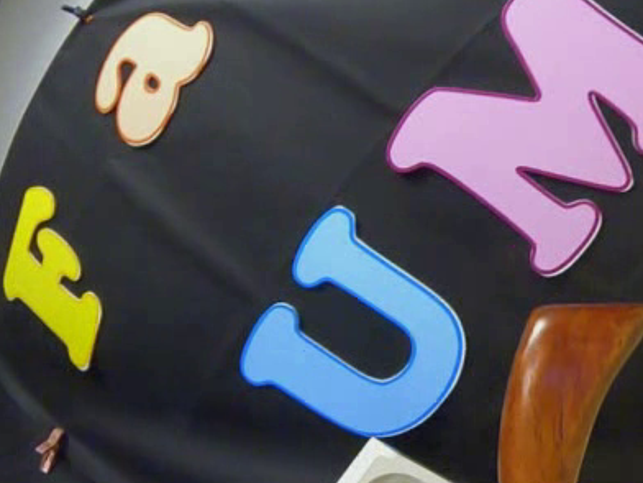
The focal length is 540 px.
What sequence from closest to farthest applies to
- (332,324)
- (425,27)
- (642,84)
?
(642,84)
(425,27)
(332,324)

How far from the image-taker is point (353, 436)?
28.82 inches

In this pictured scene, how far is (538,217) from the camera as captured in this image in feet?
1.989

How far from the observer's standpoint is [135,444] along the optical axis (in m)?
0.802

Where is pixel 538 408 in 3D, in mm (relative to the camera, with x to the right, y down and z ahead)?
(44, 40, 98)

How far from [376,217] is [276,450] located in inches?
16.57

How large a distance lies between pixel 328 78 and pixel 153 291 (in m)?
0.430

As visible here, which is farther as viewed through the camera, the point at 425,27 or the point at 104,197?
the point at 104,197

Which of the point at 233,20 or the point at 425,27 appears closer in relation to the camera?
the point at 425,27

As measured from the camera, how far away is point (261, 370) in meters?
0.763

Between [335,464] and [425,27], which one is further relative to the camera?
[335,464]

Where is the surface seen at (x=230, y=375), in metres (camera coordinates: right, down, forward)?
(-0.149, 0.216, 0.774)

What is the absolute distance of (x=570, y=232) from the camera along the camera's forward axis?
593mm

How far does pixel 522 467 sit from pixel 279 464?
0.739 metres

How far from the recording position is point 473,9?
23.51 inches

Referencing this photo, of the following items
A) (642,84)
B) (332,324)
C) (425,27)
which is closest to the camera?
(642,84)

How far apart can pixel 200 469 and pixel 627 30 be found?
935 millimetres

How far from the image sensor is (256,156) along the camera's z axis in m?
0.746

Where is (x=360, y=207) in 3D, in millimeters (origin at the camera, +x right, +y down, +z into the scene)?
(50, -50, 699)

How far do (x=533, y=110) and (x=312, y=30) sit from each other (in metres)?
0.336

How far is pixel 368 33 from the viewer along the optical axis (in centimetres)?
66.0

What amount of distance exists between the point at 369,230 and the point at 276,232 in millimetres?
137

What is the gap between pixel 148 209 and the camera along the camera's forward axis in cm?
79.5
